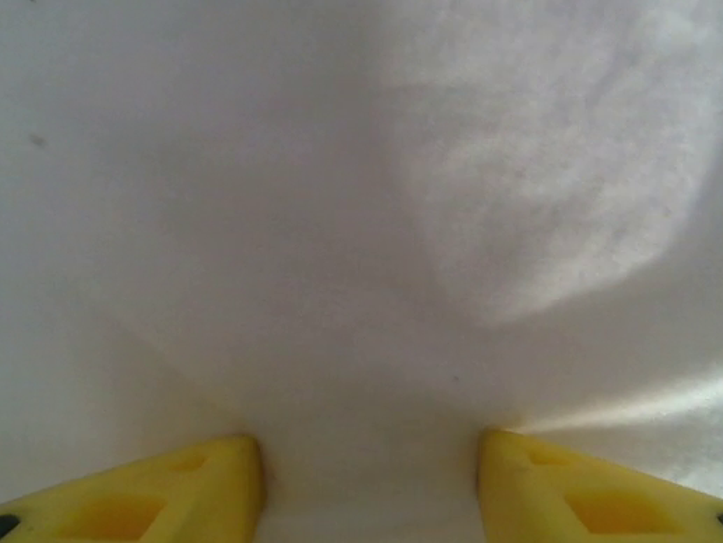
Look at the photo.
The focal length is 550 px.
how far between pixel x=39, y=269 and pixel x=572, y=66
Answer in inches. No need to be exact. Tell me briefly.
~3 in
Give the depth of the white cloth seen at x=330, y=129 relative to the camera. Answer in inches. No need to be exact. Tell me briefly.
I'd estimate 3 in.
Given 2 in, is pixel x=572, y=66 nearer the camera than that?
nope
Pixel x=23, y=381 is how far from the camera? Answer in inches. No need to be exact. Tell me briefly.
Close to 3 in.
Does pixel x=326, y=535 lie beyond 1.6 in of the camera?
yep
